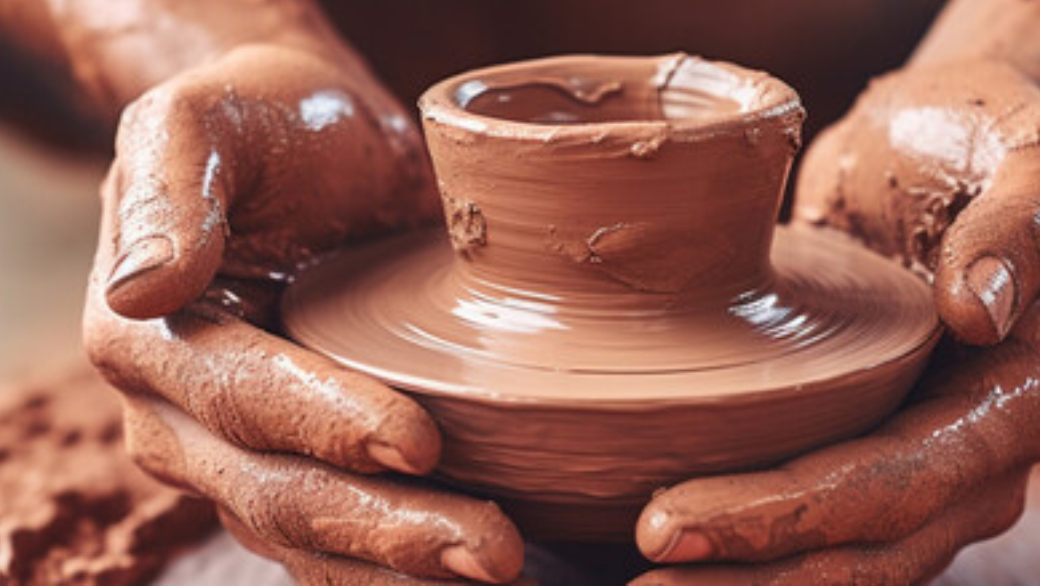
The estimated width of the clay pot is 14 cm.
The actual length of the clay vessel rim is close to 9 cm.
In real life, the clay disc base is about 14 cm long.
